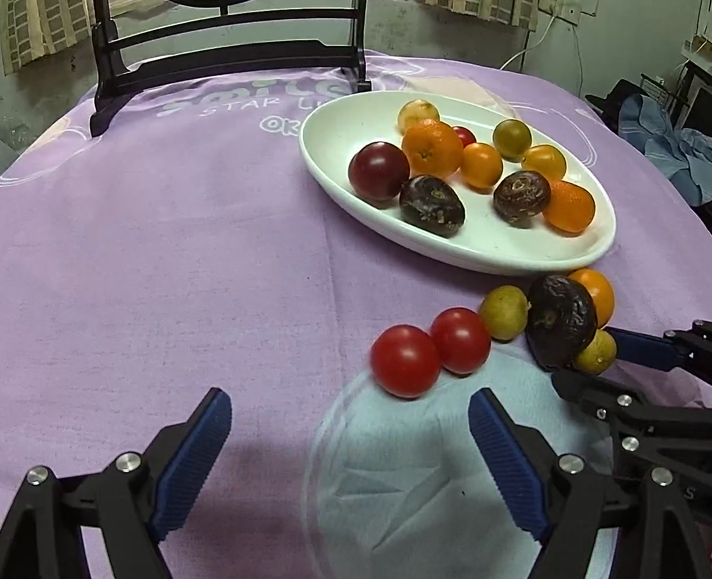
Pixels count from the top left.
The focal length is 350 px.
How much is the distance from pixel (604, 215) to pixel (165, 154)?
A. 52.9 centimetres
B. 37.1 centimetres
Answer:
B. 37.1 centimetres
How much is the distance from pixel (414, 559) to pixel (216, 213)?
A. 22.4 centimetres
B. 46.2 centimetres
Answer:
A. 22.4 centimetres
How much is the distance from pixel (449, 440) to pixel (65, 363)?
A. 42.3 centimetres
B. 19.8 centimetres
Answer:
B. 19.8 centimetres
